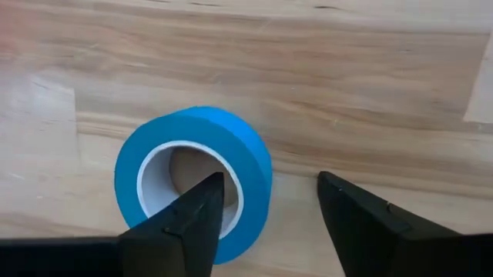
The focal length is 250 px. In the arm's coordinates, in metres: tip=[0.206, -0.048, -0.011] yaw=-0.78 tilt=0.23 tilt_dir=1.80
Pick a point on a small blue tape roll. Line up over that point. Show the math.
Small blue tape roll: pixel (192, 178)
Spot straight below the gripper: (274, 180)
Gap right in the picture ~ -0.040 m
Gap up in the picture ~ -0.003 m
Picture right, in the arm's axes = (cos(yaw), sin(yaw)) = (cos(-0.78), sin(-0.78)) = (0.711, -0.703)
Picture up, in the arm's axes = (-sin(yaw), cos(yaw)) = (0.703, 0.711)
Move = gap right * picture right + gap up * picture up = -0.040 * (0.711, -0.703) + (-0.003) * (0.703, 0.711) = (-0.031, 0.026) m
New position = tip + move = (0.206, -0.048) + (-0.031, 0.026) = (0.175, -0.022) m
Distance to move = sqrt((-0.031)**2 + 0.026**2) = 0.040 m
Already lined up (within 0.02 m)? 0.040 >= 0.02, so no
